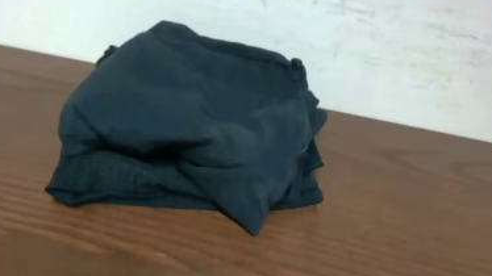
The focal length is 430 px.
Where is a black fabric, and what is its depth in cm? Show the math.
Pixel: (192, 120)
Endpoints: (66, 105), (313, 143)
Size in pixels = √((313 − 66)² + (143 − 105)²) = 250 px
Actual size ≈ 21.9 cm
Distance from the camera = focal length × actual size / size in pixels = 430 × 21.9 / 250 = 37.7 cm
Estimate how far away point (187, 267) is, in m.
0.319
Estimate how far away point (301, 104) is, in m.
0.428
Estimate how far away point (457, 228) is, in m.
0.422
